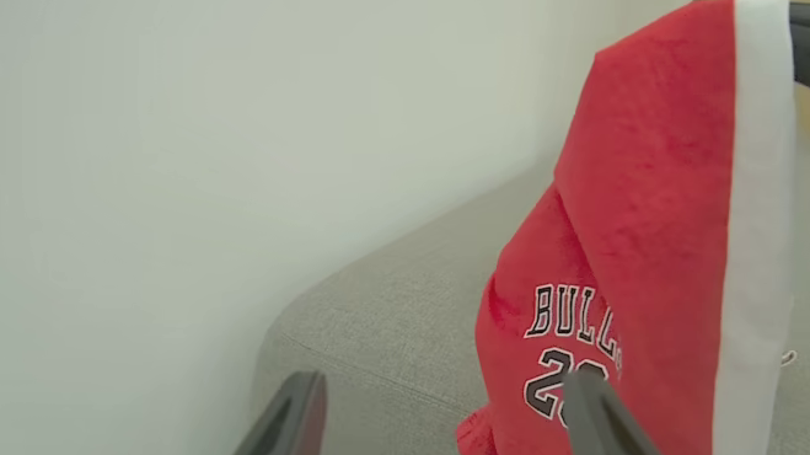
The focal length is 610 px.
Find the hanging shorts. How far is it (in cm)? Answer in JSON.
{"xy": [642, 249], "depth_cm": 23.5}
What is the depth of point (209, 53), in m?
0.53
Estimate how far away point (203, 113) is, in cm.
54.3
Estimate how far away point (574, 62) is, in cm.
113.0
